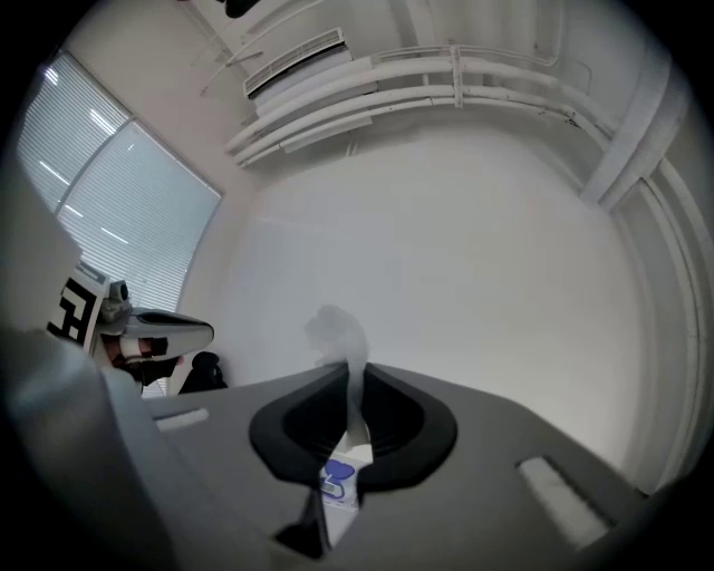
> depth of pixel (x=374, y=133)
around 1189 millimeters
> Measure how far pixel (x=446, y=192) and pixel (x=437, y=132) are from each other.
around 720 millimeters
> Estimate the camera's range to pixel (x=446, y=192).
around 765 millimeters
